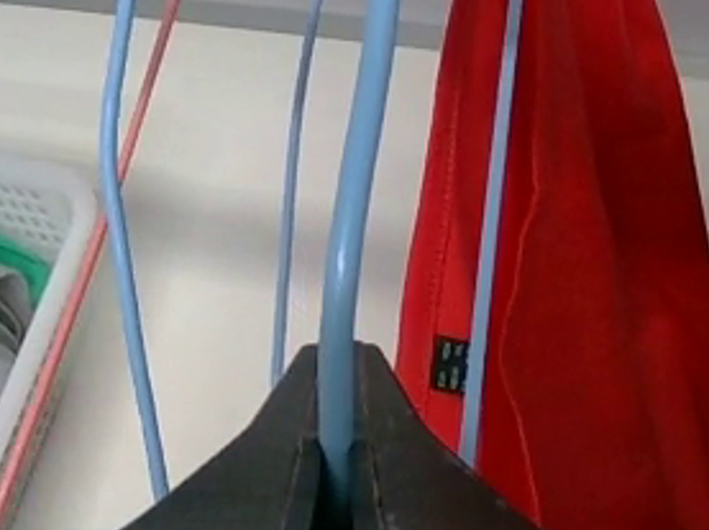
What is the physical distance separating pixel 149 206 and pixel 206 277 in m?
0.07

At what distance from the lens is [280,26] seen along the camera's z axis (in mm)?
735

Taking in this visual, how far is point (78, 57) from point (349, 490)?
71.4 centimetres

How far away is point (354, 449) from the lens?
104 millimetres

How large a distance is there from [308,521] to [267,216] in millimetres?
581

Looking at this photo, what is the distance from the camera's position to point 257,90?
27.92 inches

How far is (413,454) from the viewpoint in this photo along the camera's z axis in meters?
0.10

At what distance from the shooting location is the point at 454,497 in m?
0.09

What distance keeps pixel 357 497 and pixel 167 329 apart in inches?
21.94

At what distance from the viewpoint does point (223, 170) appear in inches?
26.94

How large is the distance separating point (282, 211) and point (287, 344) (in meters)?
0.10

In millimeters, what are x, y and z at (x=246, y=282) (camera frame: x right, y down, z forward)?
(-69, 11, 641)

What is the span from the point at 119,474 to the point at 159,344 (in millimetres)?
85

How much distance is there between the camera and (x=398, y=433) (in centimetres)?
10.7

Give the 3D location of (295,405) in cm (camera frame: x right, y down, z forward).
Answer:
(-0.7, 1.6, 11.7)

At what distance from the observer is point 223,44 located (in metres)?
0.73

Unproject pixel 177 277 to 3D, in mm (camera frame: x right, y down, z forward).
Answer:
(-115, 8, 651)

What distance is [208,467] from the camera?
3.83 inches
